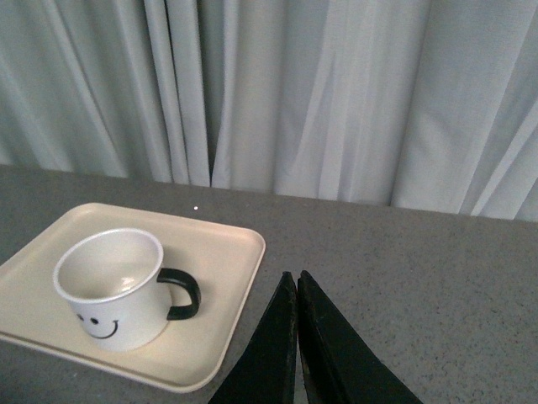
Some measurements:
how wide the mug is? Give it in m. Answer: about 0.089 m
